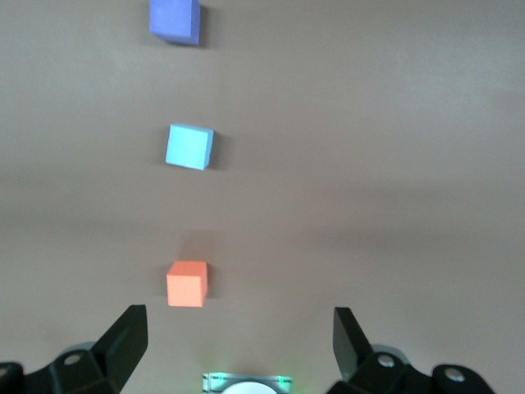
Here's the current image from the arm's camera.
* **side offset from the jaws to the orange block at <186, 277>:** 12.5 cm left.
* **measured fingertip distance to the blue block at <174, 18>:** 44.4 cm.
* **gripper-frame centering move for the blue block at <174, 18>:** 11.6 cm left, then 28.2 cm up.
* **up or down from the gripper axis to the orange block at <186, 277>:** Down.
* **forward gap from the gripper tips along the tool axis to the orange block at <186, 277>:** 39.2 cm.
